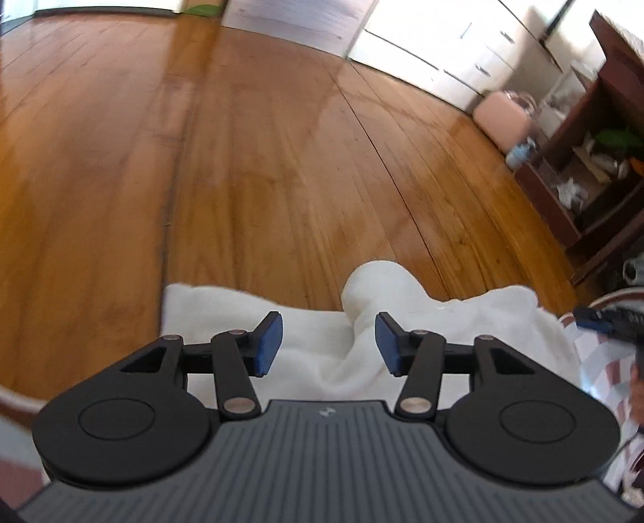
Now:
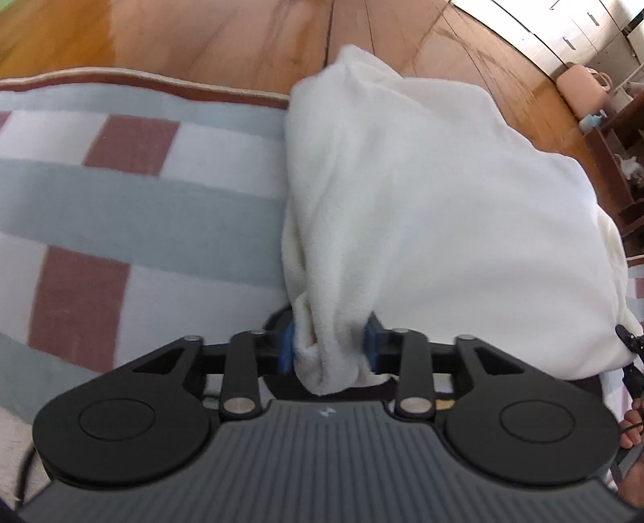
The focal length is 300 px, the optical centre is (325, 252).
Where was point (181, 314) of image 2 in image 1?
out of view
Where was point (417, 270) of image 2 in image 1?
out of view
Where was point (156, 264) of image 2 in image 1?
out of view
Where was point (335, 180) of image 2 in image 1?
out of view
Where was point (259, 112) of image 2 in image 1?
hidden
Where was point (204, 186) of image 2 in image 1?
out of view
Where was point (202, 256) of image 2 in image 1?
out of view
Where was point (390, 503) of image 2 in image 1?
on the gripper
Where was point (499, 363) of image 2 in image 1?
on the gripper
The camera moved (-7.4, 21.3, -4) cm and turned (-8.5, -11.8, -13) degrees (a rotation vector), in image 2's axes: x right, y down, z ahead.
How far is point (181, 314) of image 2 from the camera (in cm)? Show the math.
Match in image 1: out of view, so can't triangulate
Depth by eye ≈ 15.6 cm
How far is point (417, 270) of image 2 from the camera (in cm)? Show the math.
Match in image 1: out of view, so can't triangulate
Depth by eye ≈ 16.4 cm
